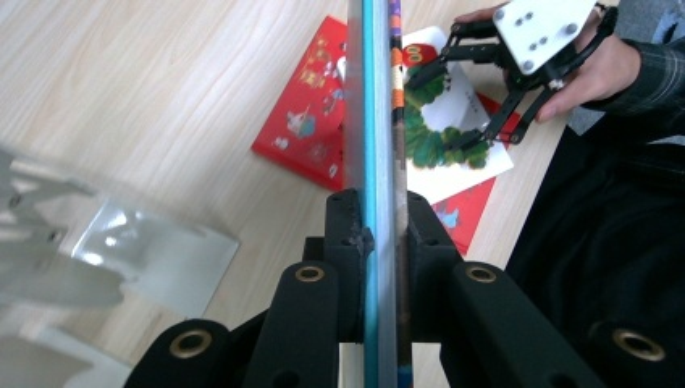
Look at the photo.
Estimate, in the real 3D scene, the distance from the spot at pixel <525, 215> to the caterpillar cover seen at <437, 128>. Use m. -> It's about 0.141 m.
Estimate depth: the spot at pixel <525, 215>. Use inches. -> I'd estimate 15.2 in.
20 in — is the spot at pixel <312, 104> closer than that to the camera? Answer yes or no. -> Yes
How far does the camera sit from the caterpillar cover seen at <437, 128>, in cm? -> 36.5 cm or so.
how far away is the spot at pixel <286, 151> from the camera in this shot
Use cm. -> About 35.8 cm from the camera.
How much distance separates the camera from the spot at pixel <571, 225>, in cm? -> Maybe 44.2 cm.
